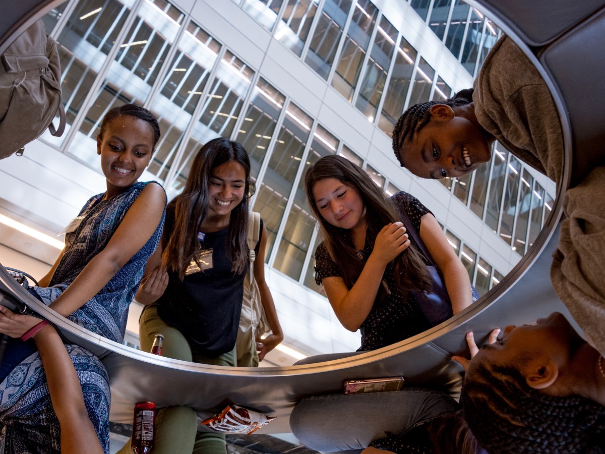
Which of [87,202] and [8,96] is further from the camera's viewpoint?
[87,202]

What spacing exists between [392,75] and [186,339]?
1981 mm

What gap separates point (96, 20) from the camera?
422cm

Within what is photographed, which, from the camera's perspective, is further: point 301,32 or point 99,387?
point 301,32

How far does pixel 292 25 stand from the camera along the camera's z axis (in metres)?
4.66

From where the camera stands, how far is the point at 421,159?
155 cm

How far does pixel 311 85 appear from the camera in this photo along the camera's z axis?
4.83 metres

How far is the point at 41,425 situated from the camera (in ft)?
4.17

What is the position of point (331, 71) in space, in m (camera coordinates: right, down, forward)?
(0.26, -1.36, 4.70)

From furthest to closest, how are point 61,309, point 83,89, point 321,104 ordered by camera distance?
point 321,104 > point 83,89 > point 61,309

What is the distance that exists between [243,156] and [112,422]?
1.21m

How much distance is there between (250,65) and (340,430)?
4.15 meters

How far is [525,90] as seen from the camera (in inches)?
37.3

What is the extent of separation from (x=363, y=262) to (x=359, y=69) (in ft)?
8.81

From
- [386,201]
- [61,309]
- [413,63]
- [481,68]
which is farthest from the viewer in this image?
[413,63]

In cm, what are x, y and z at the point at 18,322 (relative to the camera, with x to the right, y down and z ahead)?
(-67, 23, 128)

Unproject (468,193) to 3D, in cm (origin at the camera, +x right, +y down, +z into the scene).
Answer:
(64, -13, 209)

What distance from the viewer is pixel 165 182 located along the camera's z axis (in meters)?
3.73

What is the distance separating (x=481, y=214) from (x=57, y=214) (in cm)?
190

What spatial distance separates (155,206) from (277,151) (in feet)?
11.3

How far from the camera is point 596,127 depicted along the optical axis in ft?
3.00

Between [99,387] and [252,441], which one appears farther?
[252,441]

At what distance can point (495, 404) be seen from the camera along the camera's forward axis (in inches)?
41.2
